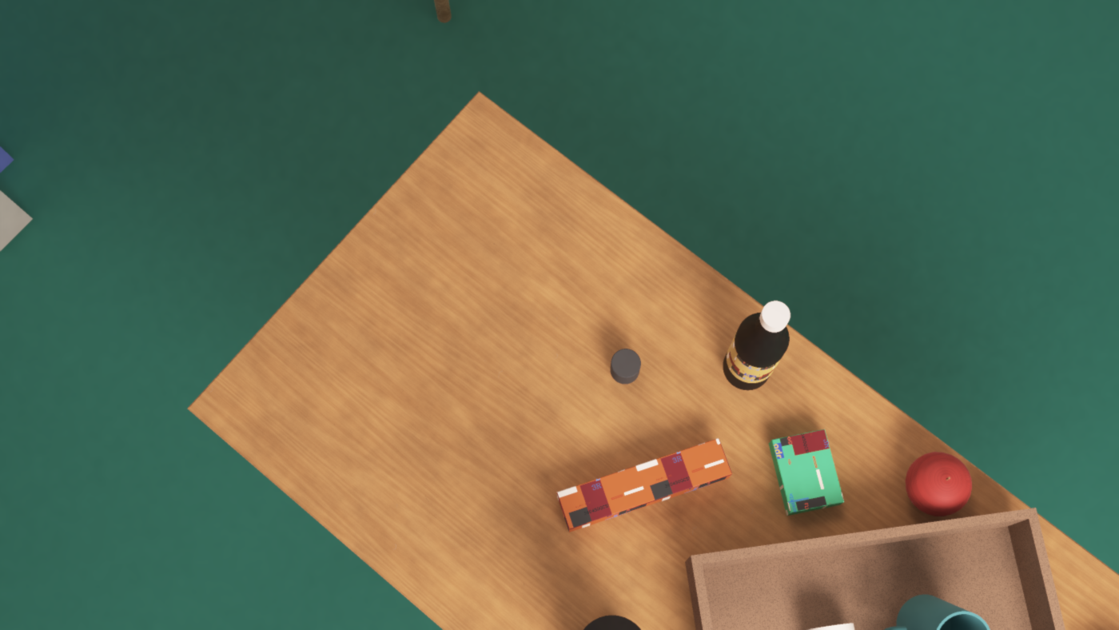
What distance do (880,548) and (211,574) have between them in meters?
1.239

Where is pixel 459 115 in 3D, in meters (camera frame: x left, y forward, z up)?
(0.132, 1.671, 0.264)

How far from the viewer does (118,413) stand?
230.4 centimetres

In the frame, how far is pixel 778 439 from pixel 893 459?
14.7 cm

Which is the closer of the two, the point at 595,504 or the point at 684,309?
the point at 595,504

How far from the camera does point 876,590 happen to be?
4.892ft

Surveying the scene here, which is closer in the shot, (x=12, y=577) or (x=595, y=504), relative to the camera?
(x=595, y=504)

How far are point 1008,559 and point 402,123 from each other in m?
1.440

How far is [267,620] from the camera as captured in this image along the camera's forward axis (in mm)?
2198

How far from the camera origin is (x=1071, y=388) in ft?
7.563

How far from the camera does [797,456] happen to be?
1.511 m

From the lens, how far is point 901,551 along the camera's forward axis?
59.20 inches

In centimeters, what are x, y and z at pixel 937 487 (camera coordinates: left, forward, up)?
(-43.8, 146.0, -19.9)

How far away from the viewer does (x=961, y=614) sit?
142.4cm

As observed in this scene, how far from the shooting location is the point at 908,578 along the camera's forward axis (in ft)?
4.904

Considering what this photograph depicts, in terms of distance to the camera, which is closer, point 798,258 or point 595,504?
point 595,504

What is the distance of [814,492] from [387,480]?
1.686ft
